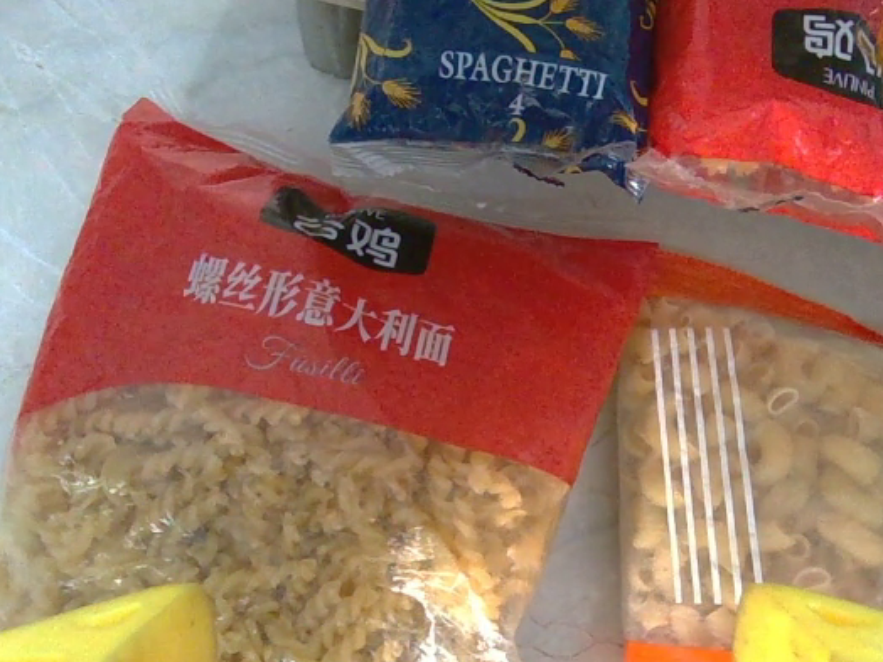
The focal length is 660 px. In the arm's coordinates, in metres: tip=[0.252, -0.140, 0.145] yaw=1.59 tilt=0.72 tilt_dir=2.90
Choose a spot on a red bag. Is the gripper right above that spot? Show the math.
Red bag: at (302, 474)
Going straight down, the gripper lands at: (401, 580)
Gap right in the picture ~ -0.026 m
Gap up in the picture ~ 0.028 m
Picture right, in the arm's axes = (cos(yaw), sin(yaw)) = (cos(1.59), sin(1.59)) = (-0.019, 1.000)
Picture up, in the arm's axes = (-sin(yaw), cos(yaw)) = (-1.000, -0.019)
Move = gap right * picture right + gap up * picture up = -0.026 * (-0.019, 1.000) + 0.028 * (-1.000, -0.019) = (-0.028, -0.027) m
New position = tip + move = (0.252, -0.140) + (-0.028, -0.027) = (0.224, -0.167) m
Distance to move = sqrt((-0.028)**2 + (-0.027)**2) = 0.039 m
Lined up (within 0.02 m)? 0.039 >= 0.02, so no
